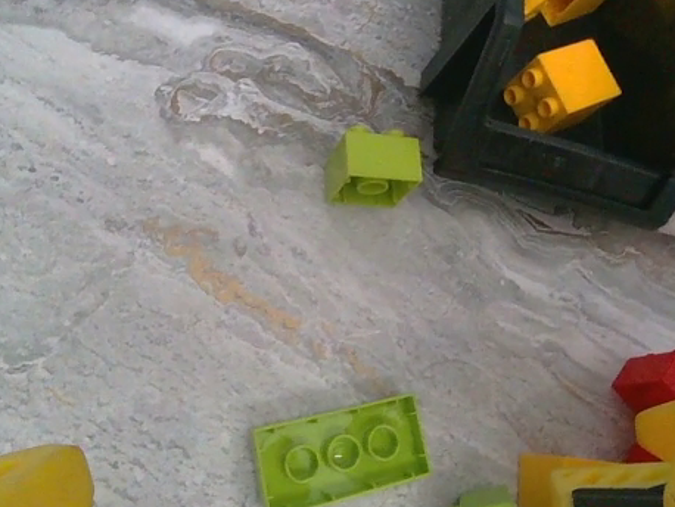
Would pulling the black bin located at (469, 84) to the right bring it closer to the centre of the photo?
no

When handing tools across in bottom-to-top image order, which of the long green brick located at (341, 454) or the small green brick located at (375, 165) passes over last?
the small green brick

